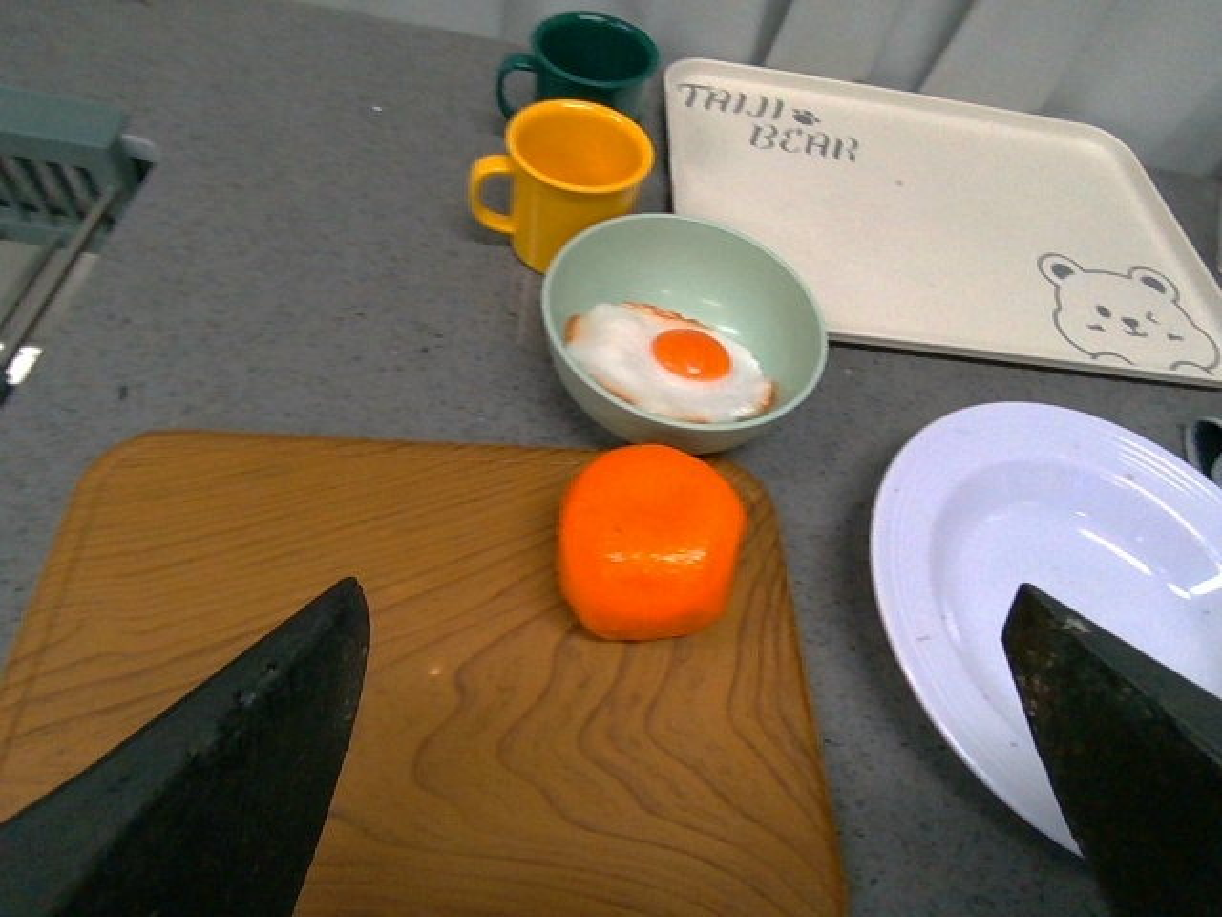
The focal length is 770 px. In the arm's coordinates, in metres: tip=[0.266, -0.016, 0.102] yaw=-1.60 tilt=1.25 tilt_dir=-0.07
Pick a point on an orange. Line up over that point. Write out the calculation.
Orange: at (648, 541)
Where the gripper would land: below the image
Gap right in the image ≈ 0.021 m
Gap up in the image ≈ 0.105 m
Image right, in the arm's axes = (cos(yaw), sin(yaw)) = (cos(-1.60), sin(-1.60)) = (-0.029, -1.000)
Image up, in the arm's axes = (-sin(yaw), cos(yaw)) = (1.000, -0.029)
Move = gap right × image right + gap up × image up = 0.021 × (-0.029, -1.000) + 0.105 × (1.000, -0.029) = (0.104, -0.024) m
New position = tip + move = (0.266, -0.016) + (0.104, -0.024) = (0.370, -0.040) m
Length of the move = √(0.104² + (-0.024)²) = 0.107 m
Lined up to begin with (within 0.02 m)? 0.107 ≥ 0.02, so no
